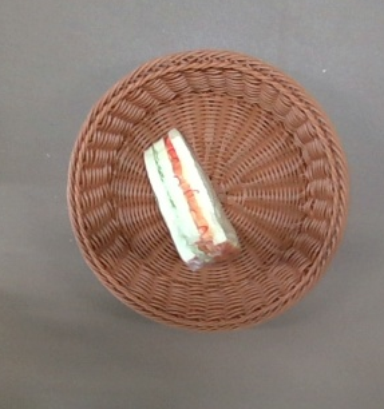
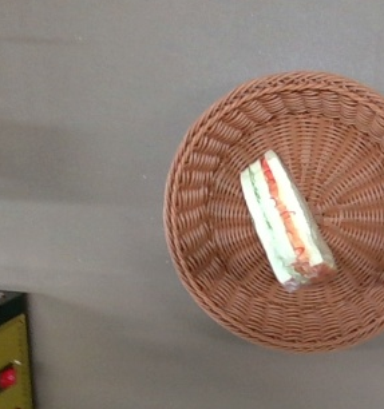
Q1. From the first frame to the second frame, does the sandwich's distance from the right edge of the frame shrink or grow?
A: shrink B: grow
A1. A

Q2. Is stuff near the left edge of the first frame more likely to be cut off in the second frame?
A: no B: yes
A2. A

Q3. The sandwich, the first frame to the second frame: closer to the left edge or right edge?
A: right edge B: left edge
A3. A

